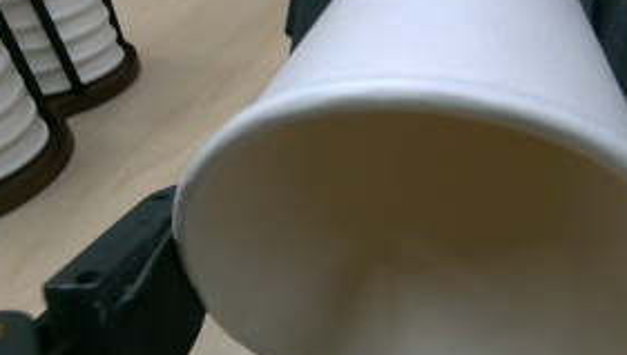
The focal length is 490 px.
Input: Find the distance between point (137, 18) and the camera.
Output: approximately 45.8 centimeters
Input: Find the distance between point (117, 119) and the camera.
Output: approximately 33.3 centimeters
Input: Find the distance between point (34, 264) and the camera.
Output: approximately 24.4 centimeters
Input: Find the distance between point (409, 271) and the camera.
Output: approximately 9.2 centimeters
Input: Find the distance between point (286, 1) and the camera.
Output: approximately 46.0 centimeters
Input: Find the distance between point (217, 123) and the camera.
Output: approximately 31.8 centimeters
